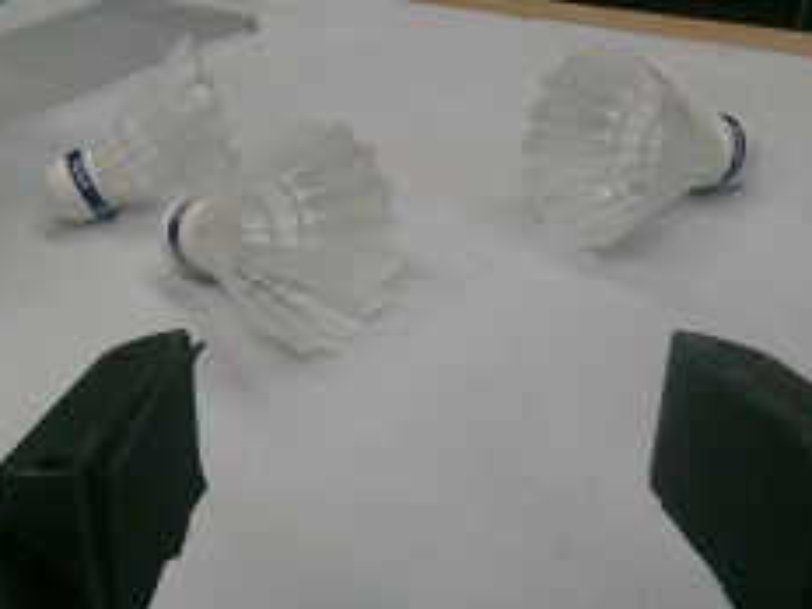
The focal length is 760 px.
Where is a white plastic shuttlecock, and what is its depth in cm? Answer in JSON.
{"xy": [621, 148], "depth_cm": 24.8}
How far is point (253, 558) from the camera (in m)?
0.169
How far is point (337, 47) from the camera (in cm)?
43.4
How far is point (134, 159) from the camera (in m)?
0.283
